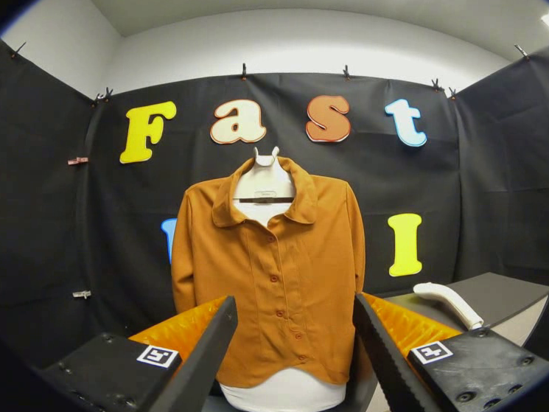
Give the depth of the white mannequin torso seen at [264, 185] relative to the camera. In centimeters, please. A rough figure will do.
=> 54 cm
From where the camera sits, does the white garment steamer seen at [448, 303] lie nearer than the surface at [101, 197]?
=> yes
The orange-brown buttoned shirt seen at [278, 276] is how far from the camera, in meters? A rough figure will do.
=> 0.49 m
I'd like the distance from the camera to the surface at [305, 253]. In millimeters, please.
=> 497 mm
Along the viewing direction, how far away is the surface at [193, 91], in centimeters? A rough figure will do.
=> 105 cm
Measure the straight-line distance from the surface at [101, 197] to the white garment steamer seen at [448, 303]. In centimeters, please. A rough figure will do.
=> 147 cm
